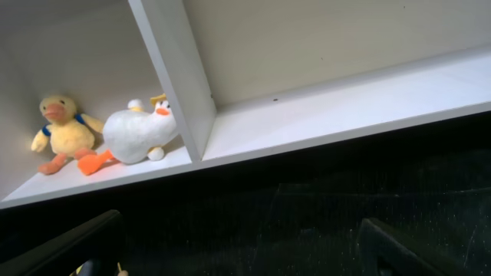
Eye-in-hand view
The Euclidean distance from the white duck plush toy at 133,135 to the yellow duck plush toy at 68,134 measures 16 centimeters.
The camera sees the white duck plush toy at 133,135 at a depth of 34 centimeters.
